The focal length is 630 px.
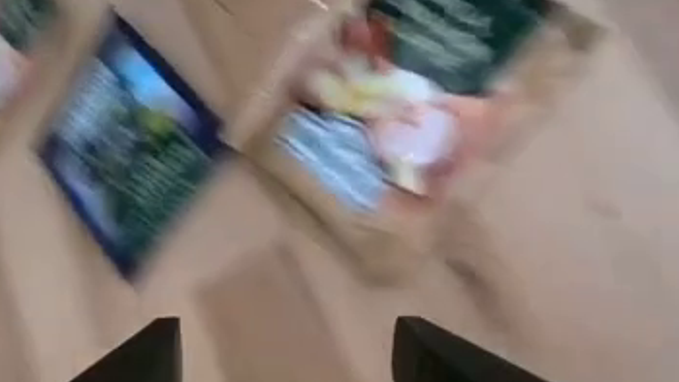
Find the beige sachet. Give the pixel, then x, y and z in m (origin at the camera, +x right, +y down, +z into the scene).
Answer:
[421, 47], at (0.019, -0.035, 0.163)

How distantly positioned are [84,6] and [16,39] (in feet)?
0.124

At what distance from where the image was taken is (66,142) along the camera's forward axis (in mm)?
224

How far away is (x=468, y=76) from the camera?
6.20 inches

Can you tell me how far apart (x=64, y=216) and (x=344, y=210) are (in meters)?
0.119

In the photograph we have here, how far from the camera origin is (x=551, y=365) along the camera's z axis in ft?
0.477

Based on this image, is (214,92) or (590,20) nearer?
(590,20)

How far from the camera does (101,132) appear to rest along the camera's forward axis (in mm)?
213

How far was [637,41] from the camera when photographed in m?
0.146

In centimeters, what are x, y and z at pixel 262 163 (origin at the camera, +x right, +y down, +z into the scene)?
(-2.3, -0.8, 18.4)

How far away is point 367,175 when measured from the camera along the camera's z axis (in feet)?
0.542

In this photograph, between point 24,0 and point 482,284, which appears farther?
point 24,0

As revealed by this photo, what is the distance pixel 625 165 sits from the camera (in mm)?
144

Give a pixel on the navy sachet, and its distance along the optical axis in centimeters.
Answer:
[132,138], 20.5 centimeters

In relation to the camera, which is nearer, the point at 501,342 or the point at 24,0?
the point at 501,342

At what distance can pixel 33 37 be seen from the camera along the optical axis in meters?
0.239

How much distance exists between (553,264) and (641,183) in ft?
0.079

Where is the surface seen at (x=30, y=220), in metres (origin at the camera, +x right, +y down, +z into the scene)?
(-0.123, 0.011, 0.235)
